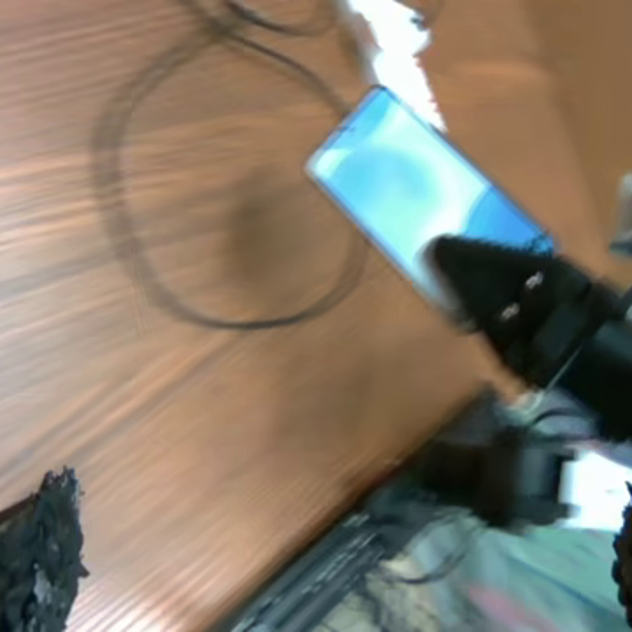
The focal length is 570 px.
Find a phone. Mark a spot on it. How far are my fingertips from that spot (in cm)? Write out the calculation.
Where the fingertips would meet: at (352, 518), depth ≈ 9.5 cm
Phone: at (401, 181), depth ≈ 35.8 cm
Forward = object depth - fingertip depth = 35.8 - 9.5 = 26.3 cm
Right of the fingertips ≈ 2.8 cm
Down from the fingertips ≈ -11.8 cm
Total distance = √(forward² + right² + down²) = √(26.3² + 2.8² + (-11.8)²) = 29.0 cm
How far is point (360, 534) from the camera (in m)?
0.52
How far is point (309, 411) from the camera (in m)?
0.53
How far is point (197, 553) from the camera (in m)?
0.44
